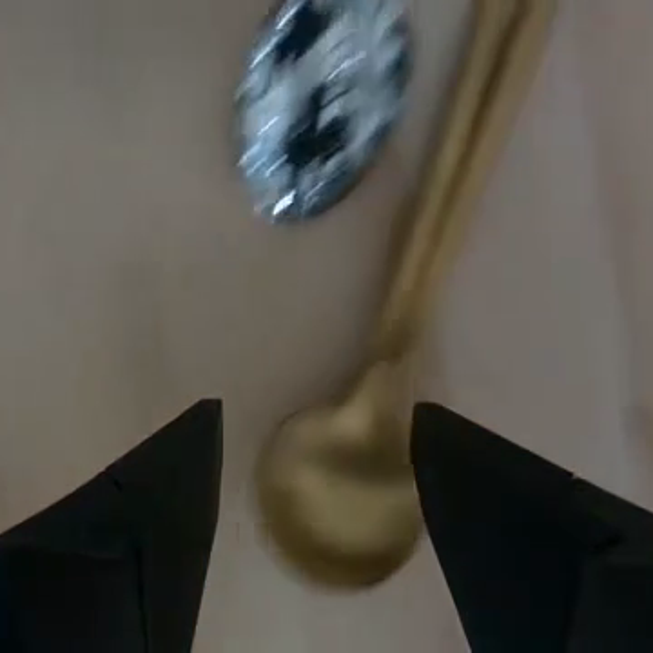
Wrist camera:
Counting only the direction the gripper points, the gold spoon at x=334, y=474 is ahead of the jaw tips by 0.012m.
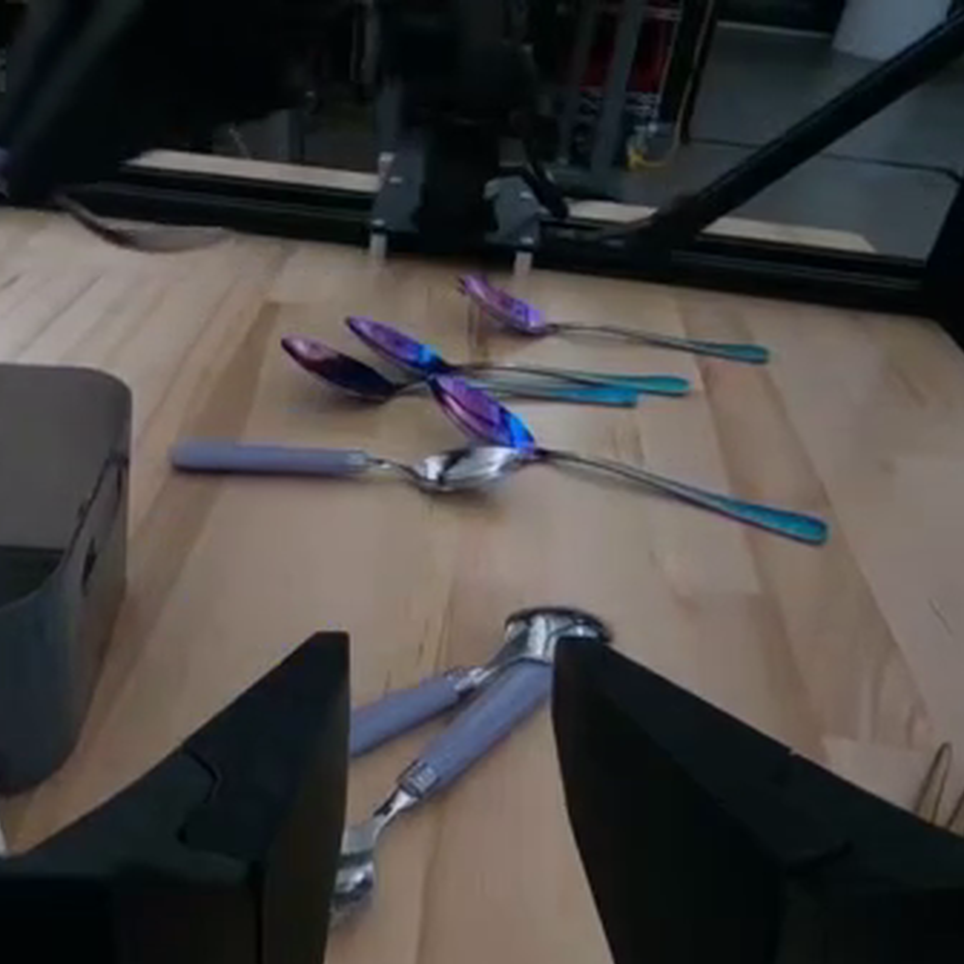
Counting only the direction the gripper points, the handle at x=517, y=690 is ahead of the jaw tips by 0.202m.
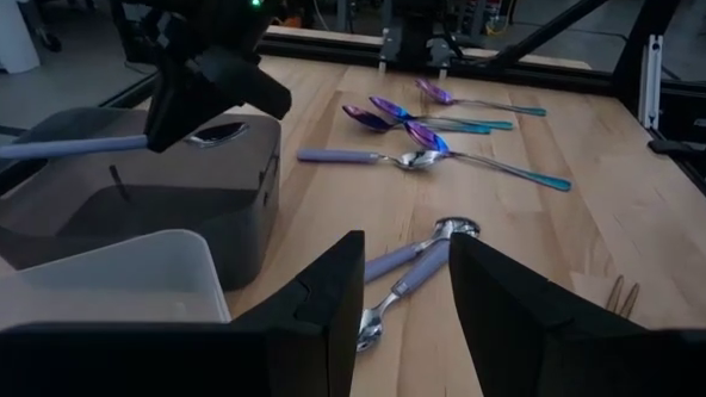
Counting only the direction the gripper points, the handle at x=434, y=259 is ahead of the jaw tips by 0.193m.
